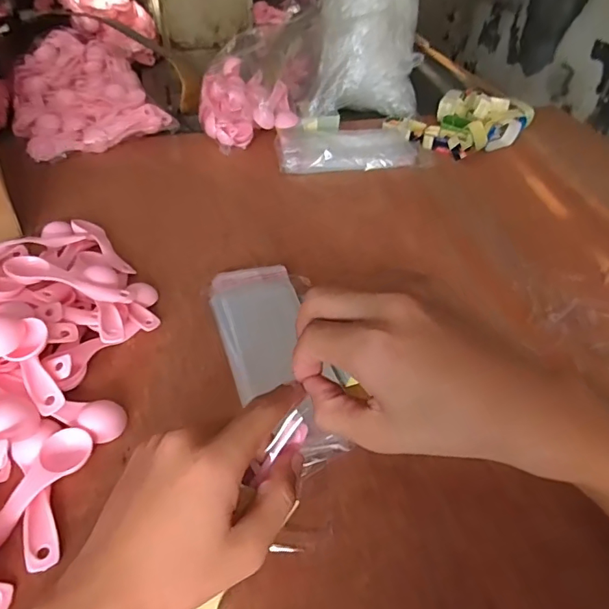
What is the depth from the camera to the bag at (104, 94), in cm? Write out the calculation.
Opposite edges: (12, 122), (177, 122)
Physical size parallel to the image plane ≈ 27.8 cm
Apparent size = 177 − 12 = 165 px
Focal length ≈ 490 px
Depth = focal length × physical size / apparent size = 490 × 27.8 / 165 = 82.6 cm
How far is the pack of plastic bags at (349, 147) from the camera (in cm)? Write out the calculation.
Opposite edges: (278, 149), (421, 150)
Physical size parallel to the image plane ≈ 21.9 cm
Apparent size = √((421 − 278)² + (150 − 149)²) = 143 px
Depth = focal length × physical size / apparent size = 490 × 21.9 / 143 = 75.0 cm
